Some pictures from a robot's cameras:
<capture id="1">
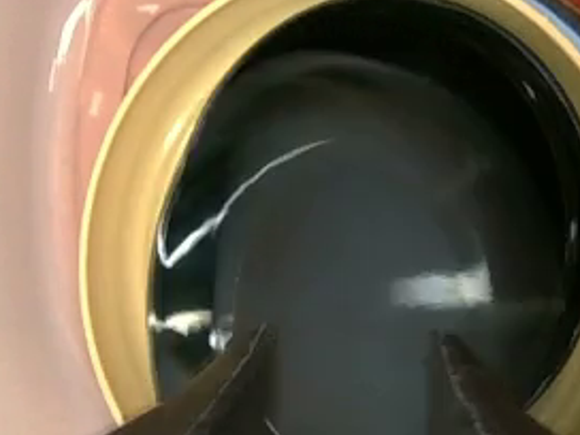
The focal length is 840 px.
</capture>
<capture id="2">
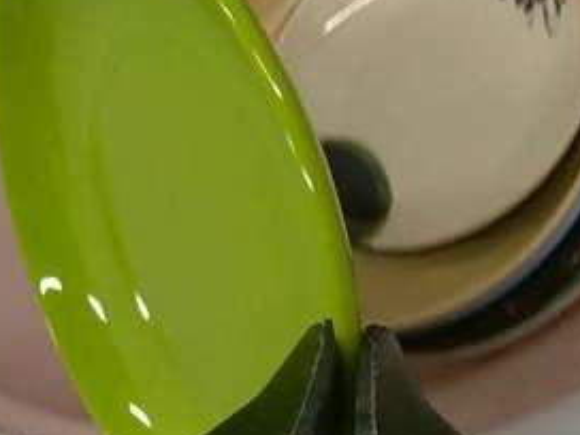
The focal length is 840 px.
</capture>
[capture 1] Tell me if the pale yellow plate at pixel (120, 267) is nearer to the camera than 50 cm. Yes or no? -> yes
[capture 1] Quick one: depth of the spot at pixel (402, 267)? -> Somewhere near 24.8 cm.
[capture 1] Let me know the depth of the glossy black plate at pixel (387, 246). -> The camera is 24.9 cm from the glossy black plate at pixel (387, 246).
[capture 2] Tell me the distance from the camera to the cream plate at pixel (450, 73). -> Maybe 35.0 cm.
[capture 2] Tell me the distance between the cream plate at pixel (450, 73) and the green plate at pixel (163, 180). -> Straight line: 17.6 cm.
